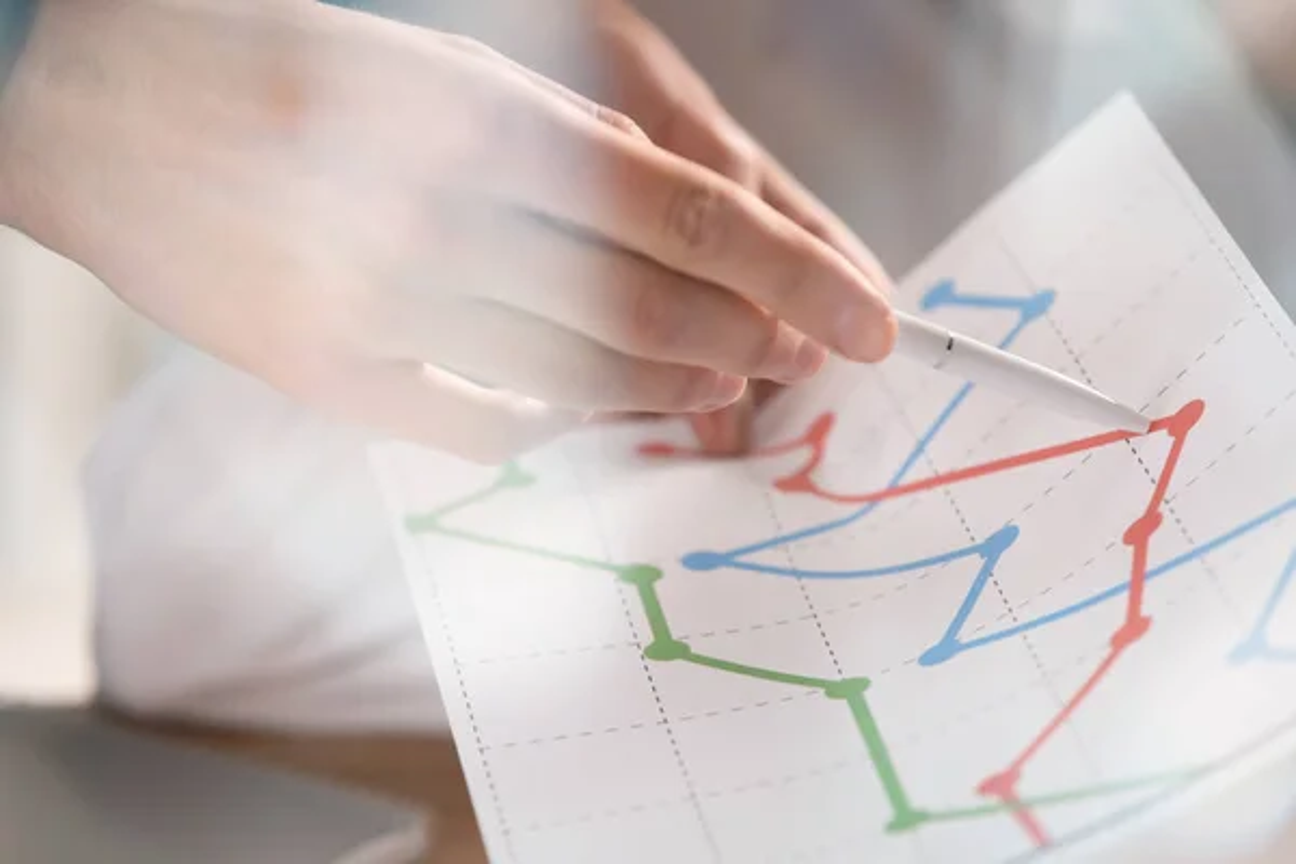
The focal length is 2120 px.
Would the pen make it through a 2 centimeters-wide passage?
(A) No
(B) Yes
(B)
